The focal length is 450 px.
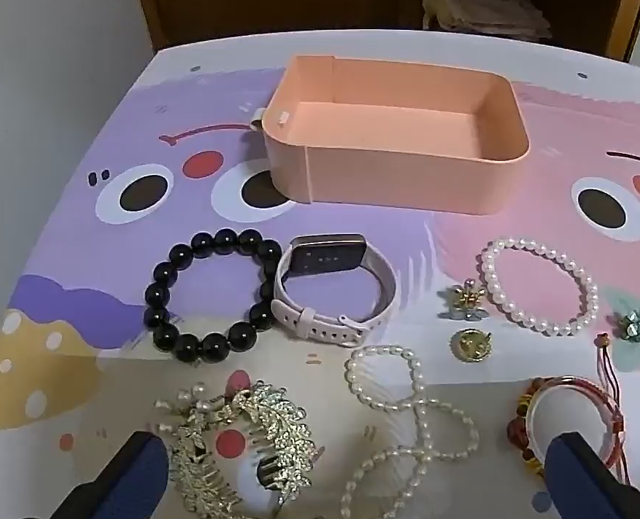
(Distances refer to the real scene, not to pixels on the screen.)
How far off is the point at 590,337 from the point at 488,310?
0.212 feet

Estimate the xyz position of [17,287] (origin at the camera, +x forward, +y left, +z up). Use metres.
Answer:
(0.280, 0.227, -0.014)

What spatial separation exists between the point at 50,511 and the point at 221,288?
165 millimetres

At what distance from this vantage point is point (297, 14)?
4.470 feet

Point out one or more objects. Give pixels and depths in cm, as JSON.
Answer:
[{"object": "pink box", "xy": [398, 137], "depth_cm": 34.1}]

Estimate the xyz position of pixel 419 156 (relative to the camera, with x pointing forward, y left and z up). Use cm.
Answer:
(25.6, -5.7, 6.2)

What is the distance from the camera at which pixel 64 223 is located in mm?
317

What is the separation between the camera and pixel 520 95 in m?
0.389

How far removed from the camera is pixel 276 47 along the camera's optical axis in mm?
472

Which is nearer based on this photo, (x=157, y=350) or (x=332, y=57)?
(x=157, y=350)

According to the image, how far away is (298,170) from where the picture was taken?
282 millimetres

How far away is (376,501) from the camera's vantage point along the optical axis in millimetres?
180

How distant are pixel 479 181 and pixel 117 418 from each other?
25.1 centimetres

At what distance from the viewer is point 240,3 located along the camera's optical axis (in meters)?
1.326

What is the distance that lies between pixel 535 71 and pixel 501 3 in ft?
2.666

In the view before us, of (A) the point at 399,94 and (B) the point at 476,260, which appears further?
(A) the point at 399,94

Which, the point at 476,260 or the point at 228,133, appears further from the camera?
the point at 228,133

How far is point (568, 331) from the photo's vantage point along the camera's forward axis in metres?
0.224
